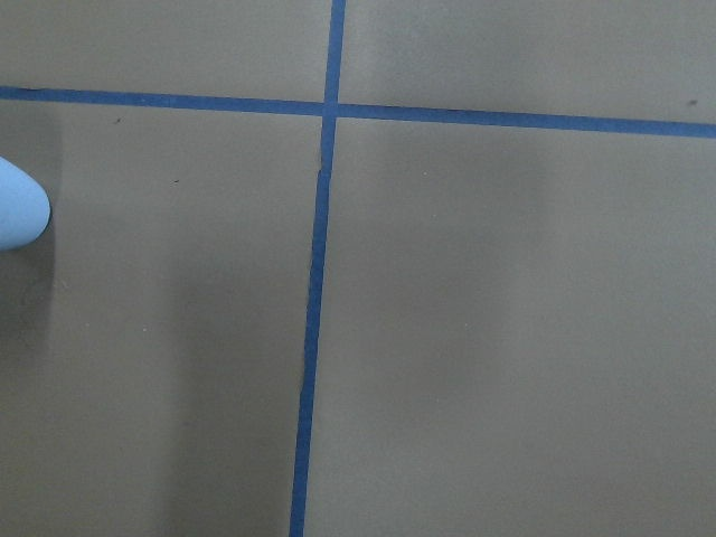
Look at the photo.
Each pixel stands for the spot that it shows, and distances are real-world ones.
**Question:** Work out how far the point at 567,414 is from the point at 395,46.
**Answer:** 11.6 inches.

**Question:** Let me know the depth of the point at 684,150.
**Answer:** 14.6 inches.

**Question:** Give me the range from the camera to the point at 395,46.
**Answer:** 15.1 inches.

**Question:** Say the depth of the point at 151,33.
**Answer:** 15.4 inches.

